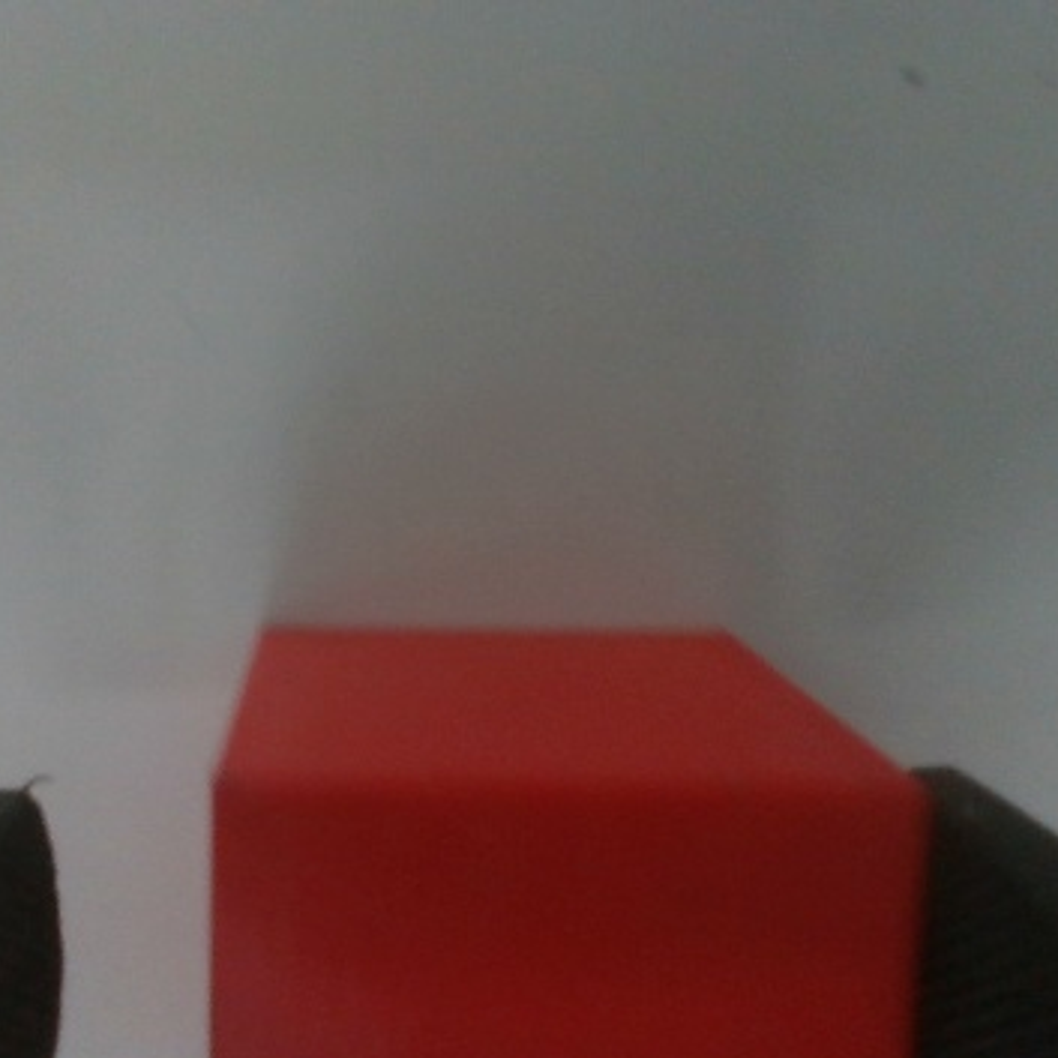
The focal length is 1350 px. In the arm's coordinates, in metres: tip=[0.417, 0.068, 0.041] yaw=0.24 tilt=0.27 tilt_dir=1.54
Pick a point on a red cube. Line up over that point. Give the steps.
Red cube: pixel (555, 855)
Where the gripper would land: (477, 872)
Error right in the picture: about 0.005 m
Error up in the picture: about 0.007 m
Picture right, in the arm's axes = (cos(yaw), sin(yaw)) = (cos(0.24), sin(0.24)) = (0.971, 0.238)
Picture up, in the arm's axes = (-sin(yaw), cos(yaw)) = (-0.238, 0.971)
Move = error right * picture right + error up * picture up = 0.005 * (0.971, 0.238) + 0.007 * (-0.238, 0.971) = (0.003, 0.008) m
Target = tip + move = (0.417, 0.068) + (0.003, 0.008) = (0.420, 0.076) m
Length of the move = sqrt(0.003^2 + 0.008^2) = 0.009 m
Lined up before moving (within 0.02 m)? 0.009 < 0.02, so yes
